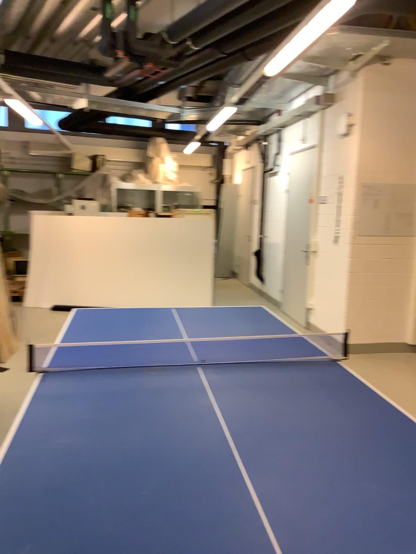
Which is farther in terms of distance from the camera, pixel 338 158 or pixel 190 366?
pixel 338 158

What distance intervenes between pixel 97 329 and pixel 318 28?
95.8 inches

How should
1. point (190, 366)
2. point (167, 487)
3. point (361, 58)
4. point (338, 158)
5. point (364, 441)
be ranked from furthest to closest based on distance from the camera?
point (338, 158) > point (361, 58) > point (190, 366) > point (364, 441) > point (167, 487)

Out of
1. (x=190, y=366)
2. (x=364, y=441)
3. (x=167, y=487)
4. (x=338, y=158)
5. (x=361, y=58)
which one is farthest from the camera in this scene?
(x=338, y=158)

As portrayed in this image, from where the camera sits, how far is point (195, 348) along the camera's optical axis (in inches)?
92.7

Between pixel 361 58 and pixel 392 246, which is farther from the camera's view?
pixel 392 246

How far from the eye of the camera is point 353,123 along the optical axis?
187 inches

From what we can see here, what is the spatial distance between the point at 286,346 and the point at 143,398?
87 centimetres

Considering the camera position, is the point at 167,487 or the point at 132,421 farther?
the point at 132,421

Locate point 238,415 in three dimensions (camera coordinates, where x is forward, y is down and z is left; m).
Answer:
(1.78, 0.56, -0.12)

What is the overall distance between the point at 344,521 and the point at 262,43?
13.2ft

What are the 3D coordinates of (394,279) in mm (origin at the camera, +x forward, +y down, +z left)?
(4906, 88, -1989)

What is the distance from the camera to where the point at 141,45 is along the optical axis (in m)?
4.11

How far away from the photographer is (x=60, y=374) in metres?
2.17

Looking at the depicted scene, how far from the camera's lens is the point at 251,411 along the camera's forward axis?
5.98ft

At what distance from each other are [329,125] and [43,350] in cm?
390

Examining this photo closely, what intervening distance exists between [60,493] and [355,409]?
116 cm

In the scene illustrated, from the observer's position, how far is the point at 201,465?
144cm

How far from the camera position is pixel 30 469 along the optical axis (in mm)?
1387

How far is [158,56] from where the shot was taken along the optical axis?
4.34m

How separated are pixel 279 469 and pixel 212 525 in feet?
1.09

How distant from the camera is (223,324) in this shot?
10.1ft

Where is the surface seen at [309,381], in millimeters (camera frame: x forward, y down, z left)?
(2146, 512, -477)
